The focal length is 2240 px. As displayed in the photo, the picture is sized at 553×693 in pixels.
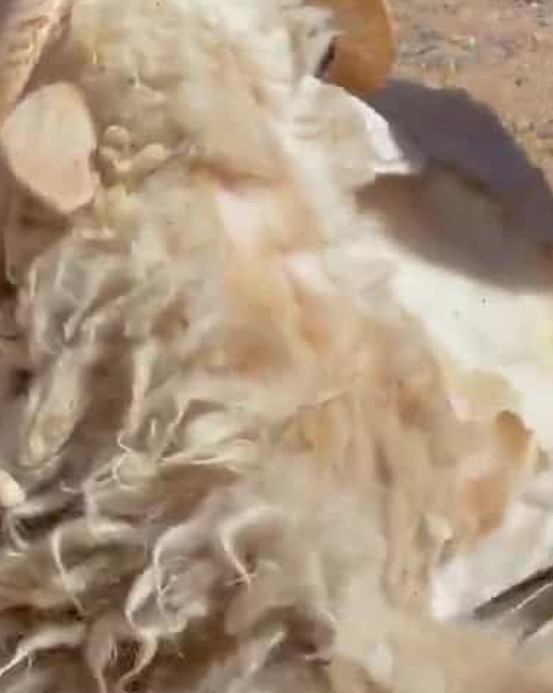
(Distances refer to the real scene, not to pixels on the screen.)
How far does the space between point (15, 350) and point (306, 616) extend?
1.07 ft

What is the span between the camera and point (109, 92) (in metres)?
1.76

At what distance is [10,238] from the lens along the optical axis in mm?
1806

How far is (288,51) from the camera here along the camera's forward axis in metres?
1.85

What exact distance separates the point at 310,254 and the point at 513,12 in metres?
2.53

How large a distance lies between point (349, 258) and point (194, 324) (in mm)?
152

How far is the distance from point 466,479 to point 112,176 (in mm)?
365

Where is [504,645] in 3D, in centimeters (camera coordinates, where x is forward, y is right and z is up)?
(169, 17, -23)

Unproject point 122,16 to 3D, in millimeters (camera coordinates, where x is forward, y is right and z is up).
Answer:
(1767, -121, 259)

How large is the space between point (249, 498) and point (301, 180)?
0.90 ft

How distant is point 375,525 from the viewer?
5.61ft

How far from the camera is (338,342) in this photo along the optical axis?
174cm

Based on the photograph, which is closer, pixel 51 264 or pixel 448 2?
pixel 51 264

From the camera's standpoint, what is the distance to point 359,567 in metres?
1.69

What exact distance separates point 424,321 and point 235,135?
213 millimetres

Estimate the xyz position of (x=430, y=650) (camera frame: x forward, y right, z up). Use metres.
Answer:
(1.67, 0.12, -0.23)

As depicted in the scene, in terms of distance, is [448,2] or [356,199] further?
[448,2]

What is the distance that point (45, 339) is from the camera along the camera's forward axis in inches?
69.4

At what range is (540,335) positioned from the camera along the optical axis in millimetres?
1882

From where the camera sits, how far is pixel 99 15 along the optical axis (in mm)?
1768

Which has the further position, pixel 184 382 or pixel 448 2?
pixel 448 2
